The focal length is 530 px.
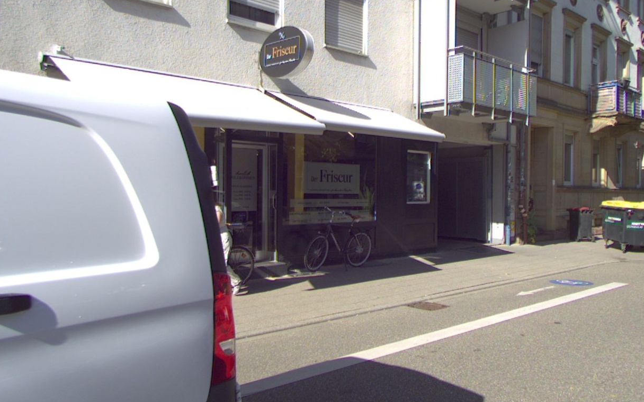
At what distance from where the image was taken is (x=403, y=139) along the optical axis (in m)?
11.9

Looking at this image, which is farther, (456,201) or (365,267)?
(456,201)

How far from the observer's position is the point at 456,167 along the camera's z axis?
16.3m

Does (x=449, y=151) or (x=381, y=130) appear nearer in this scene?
(x=381, y=130)

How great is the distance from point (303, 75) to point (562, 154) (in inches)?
430

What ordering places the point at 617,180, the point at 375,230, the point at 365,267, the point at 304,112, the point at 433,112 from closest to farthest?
the point at 304,112 → the point at 365,267 → the point at 375,230 → the point at 433,112 → the point at 617,180

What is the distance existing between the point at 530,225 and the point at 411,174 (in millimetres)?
5091

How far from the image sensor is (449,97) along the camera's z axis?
11391mm

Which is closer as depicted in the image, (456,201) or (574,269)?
(574,269)

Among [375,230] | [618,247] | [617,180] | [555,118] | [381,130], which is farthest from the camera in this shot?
[617,180]

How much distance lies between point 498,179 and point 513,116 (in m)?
2.97

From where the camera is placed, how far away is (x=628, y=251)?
14.3m

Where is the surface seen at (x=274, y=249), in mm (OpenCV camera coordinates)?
(-870, 880, 9807)

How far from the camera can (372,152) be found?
11.4 meters

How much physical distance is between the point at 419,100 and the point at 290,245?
4.64m

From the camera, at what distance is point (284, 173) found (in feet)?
32.1

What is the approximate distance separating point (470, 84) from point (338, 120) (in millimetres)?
4236

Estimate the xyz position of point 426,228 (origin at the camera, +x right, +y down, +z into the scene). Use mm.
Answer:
(2461, 624, 12436)

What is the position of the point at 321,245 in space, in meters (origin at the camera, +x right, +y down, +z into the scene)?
(0.00, 0.81, 9.96)

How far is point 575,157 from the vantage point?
60.2ft

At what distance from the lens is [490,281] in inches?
378

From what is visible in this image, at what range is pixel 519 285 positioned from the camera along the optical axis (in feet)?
30.3

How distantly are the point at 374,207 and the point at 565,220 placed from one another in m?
8.81
